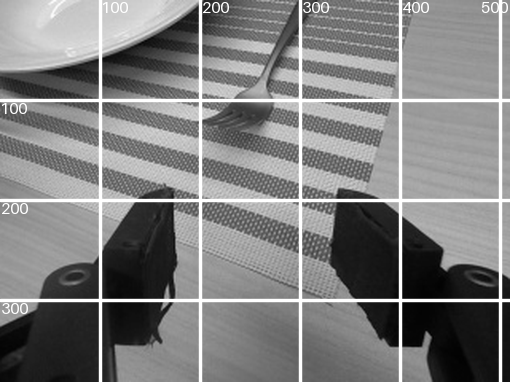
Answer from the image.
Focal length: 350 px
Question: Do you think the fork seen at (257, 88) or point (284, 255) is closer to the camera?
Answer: Point (284, 255) is closer.

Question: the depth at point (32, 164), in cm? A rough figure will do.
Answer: Around 19 cm.

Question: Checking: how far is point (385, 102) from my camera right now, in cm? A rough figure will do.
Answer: I'd say 20 cm.

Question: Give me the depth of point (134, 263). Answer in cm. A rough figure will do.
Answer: I'd estimate 7 cm.

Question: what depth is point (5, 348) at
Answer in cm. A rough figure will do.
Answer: I'd say 6 cm.

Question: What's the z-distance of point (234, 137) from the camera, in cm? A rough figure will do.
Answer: Estimated at 19 cm.

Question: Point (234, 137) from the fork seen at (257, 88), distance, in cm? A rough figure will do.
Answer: 4 cm

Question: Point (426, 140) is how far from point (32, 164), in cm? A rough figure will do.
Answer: 21 cm

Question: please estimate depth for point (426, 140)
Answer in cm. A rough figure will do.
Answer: Around 18 cm.

